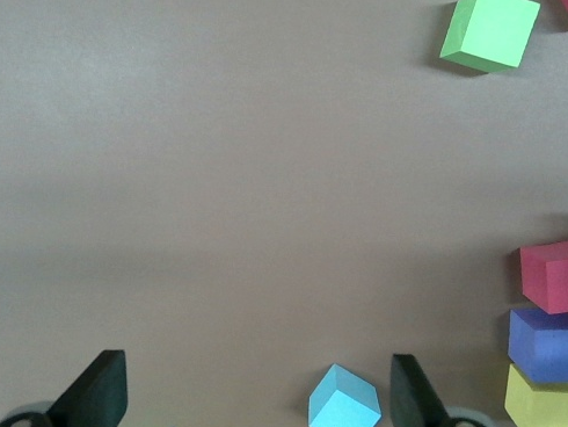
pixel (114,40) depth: 497mm
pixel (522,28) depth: 422mm
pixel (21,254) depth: 558mm
